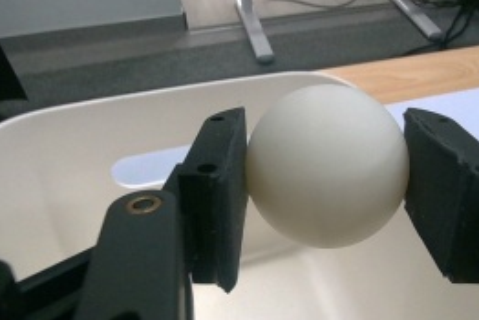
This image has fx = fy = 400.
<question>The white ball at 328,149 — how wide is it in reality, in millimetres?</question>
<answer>about 42 mm</answer>
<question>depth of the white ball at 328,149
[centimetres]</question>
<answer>about 10.1 cm</answer>
